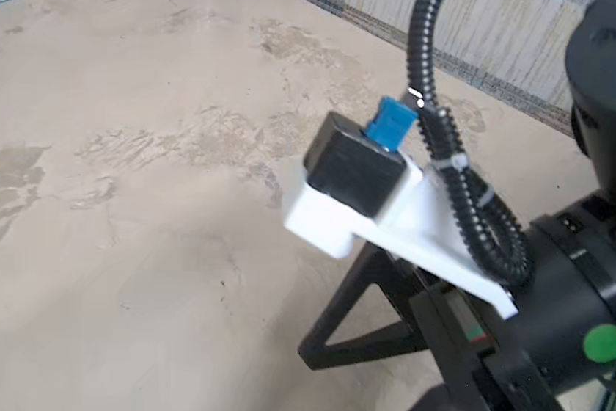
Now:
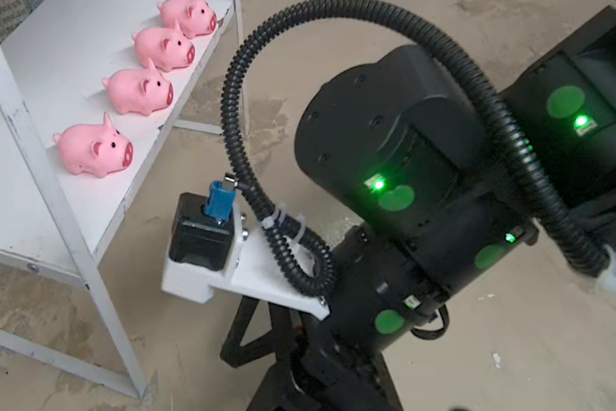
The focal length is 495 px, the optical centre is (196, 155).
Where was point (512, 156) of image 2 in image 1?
moved
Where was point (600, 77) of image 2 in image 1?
moved
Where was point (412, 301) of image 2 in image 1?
moved
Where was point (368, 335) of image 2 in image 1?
moved
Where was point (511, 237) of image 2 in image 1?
moved
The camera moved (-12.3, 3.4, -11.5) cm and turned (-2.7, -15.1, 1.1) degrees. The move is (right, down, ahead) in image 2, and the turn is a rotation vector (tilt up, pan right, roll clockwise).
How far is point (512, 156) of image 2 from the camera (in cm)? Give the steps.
Match in image 1: it moved, so can't triangulate
Depth by eye ≈ 20.1 cm
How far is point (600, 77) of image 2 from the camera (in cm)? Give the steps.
Match in image 1: it moved, so can't triangulate
Depth by eye ≈ 20.8 cm
